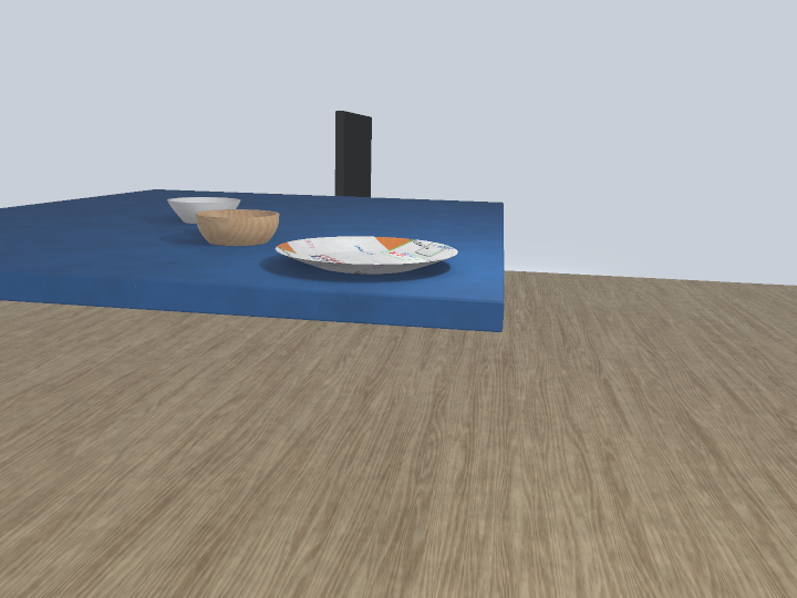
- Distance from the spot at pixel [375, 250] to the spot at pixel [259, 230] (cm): 16.2
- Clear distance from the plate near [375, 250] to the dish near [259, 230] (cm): 8.2
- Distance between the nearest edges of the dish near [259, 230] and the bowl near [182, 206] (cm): 13.1
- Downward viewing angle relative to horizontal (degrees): 13
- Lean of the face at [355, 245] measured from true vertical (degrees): 70
